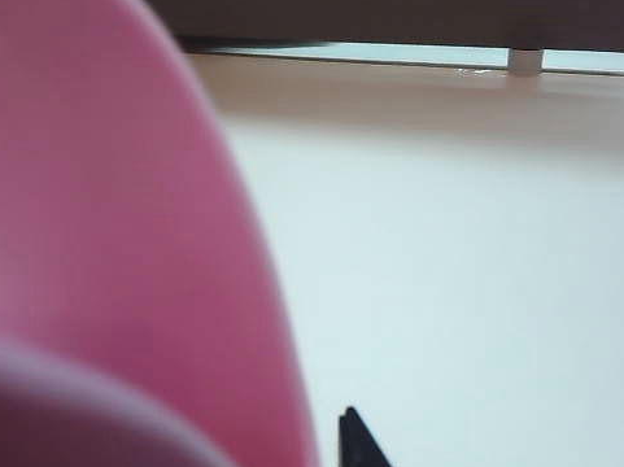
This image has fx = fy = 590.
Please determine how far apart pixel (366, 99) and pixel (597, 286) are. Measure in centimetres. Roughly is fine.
23cm
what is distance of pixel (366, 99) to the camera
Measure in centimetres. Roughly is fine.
44cm
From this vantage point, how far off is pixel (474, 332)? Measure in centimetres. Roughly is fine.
27cm
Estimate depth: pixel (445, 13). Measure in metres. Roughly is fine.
0.43m
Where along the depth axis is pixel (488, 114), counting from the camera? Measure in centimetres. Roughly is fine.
40cm
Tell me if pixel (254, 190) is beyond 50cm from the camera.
No
